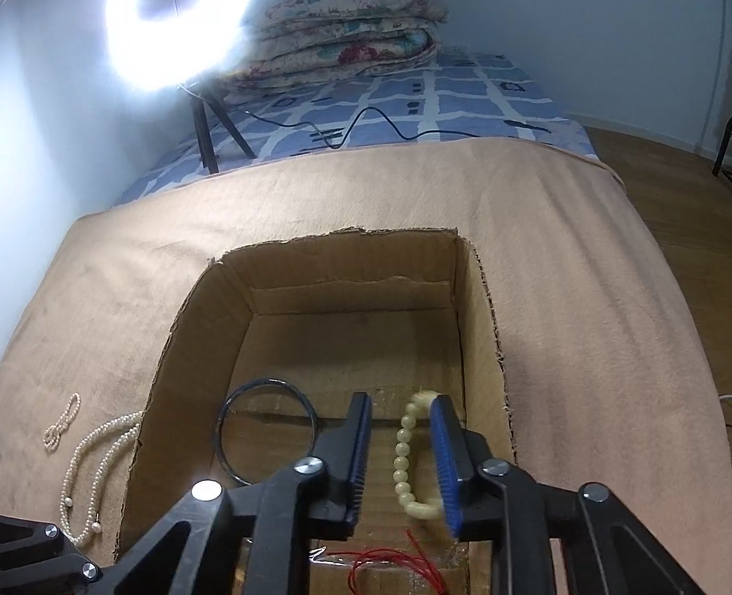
Please compare the point at (x=236, y=318) and the point at (x=274, y=141) and say which is nearer to the camera.

The point at (x=236, y=318).

Please compare the point at (x=545, y=227) and the point at (x=588, y=475) and say which is nearer to the camera.

The point at (x=588, y=475).

Please compare the point at (x=255, y=299) and the point at (x=448, y=345) and say which is nearer to the camera.

The point at (x=448, y=345).

Please estimate how far the point at (x=448, y=345) lies from the point at (x=236, y=318). I need it in cm. Round it. Write numbers in words.

Fourteen centimetres.

Need depth of the point at (x=507, y=196) from the camera. I need it in cm. Round it. Write numbers in words.

Twenty-nine centimetres.

